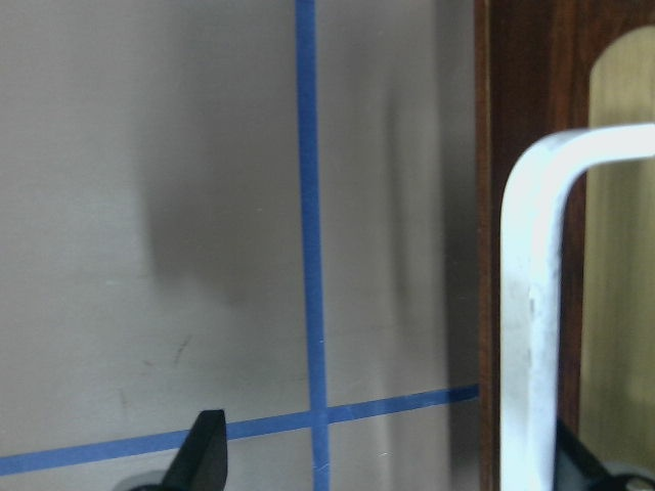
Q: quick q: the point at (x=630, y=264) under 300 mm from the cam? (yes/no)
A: yes
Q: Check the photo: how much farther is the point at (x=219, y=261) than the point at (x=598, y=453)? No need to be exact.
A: 71 mm
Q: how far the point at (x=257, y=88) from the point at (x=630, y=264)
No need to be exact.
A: 176 mm
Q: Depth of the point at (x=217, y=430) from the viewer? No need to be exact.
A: 136 mm
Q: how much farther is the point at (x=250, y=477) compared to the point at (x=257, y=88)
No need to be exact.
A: 36 mm
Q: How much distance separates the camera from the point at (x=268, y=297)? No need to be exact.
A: 253 mm
